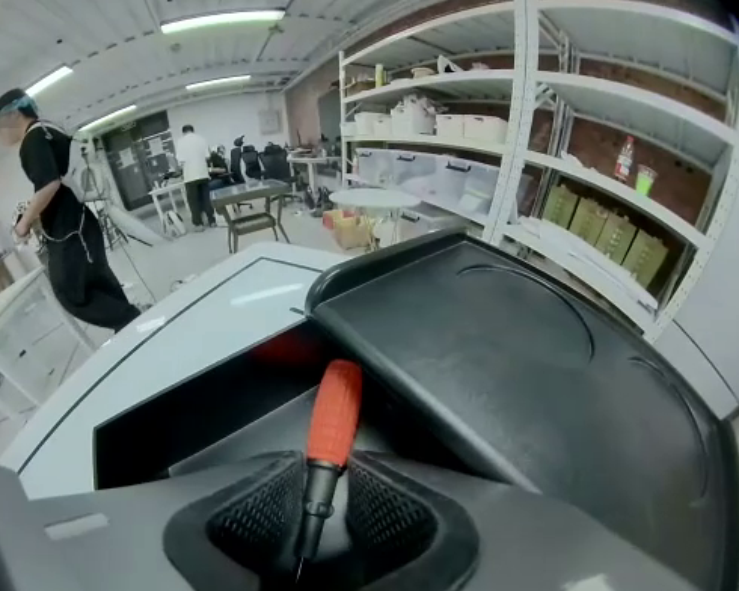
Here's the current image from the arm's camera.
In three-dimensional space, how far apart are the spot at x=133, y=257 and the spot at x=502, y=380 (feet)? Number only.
13.3
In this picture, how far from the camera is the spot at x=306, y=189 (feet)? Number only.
11.9
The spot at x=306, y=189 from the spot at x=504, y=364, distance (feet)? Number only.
13.5
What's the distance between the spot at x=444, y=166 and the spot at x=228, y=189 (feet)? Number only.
5.8
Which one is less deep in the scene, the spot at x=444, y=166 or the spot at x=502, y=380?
spot at x=502, y=380
